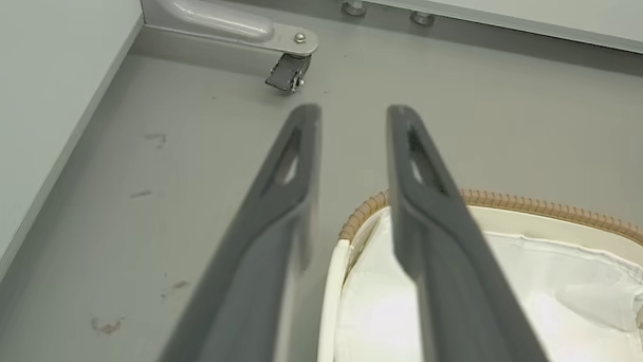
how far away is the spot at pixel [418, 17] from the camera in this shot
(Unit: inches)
30.7

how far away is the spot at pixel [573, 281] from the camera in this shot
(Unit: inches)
18.5

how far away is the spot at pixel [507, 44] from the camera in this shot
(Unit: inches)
30.8

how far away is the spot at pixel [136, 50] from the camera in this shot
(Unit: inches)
26.2

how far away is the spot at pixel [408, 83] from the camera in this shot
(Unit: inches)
27.8

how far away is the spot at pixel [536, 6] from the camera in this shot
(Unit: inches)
26.5

